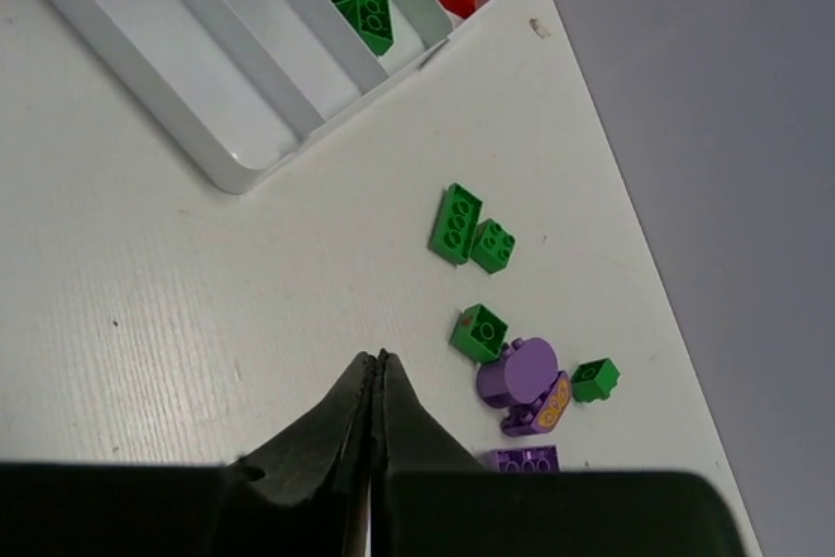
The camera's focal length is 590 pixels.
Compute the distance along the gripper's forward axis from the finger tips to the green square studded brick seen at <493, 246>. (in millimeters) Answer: Around 255 mm forward.
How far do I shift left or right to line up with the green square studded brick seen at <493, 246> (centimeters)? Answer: Something like 7.9 cm to the right.
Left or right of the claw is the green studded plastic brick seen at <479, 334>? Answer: Looks like right.
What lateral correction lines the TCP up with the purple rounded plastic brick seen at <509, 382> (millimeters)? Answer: It's 85 mm to the right.
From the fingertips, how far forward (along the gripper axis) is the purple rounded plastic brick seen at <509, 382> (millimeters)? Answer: It's 147 mm.
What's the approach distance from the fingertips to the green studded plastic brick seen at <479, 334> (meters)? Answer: It's 0.181 m.
